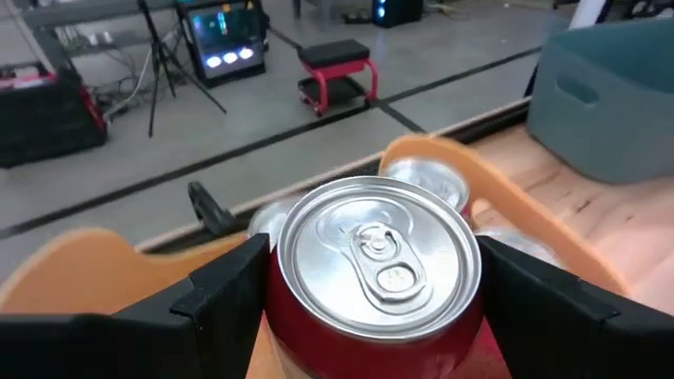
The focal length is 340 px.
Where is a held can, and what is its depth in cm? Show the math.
Location: (375, 267)
Edges: (270, 277), (480, 277)
Apparent size = 480 - 270 = 210 px
Actual size: about 5.4 cm
Depth = focal length * actual size / apparent size = 340 * 5.4 / 210 = 8.7 cm
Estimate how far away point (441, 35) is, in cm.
344.0
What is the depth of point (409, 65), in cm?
291.8
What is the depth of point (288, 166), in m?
1.911
